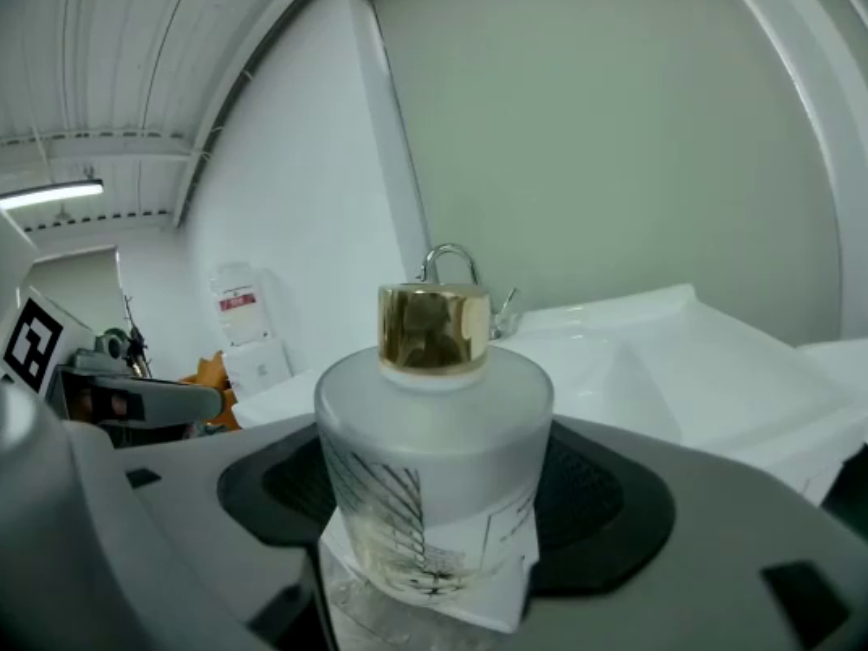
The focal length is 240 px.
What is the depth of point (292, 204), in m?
1.031
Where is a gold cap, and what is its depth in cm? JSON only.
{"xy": [431, 326], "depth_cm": 5.3}
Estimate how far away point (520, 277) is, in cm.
78.1
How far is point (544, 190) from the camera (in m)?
0.701
